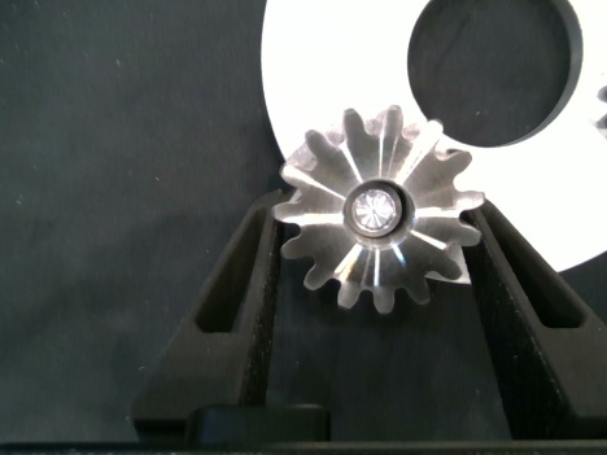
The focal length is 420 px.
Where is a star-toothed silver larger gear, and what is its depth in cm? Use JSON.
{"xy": [375, 206], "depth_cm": 9.8}
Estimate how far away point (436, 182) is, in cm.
9.5
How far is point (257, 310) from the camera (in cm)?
8.0
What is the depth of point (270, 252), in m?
0.097
